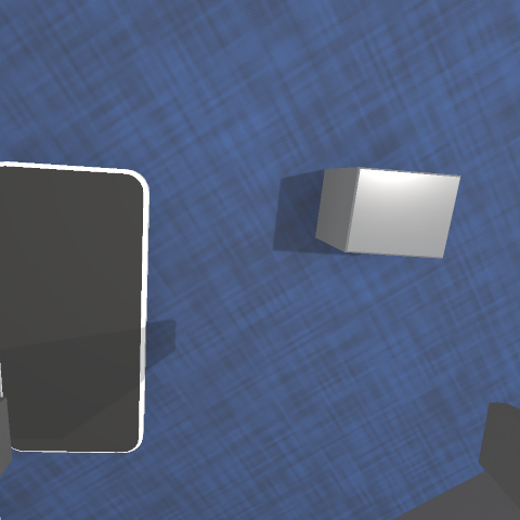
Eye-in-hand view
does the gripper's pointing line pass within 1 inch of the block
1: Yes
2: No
2: No
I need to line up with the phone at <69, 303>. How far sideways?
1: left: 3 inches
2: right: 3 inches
1: left: 3 inches
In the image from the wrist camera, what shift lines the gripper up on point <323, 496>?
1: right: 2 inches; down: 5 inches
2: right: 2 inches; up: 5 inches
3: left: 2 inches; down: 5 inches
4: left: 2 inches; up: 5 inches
1: right: 2 inches; down: 5 inches
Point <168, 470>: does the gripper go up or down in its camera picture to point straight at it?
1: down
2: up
1: down
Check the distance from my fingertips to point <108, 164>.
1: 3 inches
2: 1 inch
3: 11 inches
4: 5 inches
4: 5 inches
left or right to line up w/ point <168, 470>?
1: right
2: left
2: left
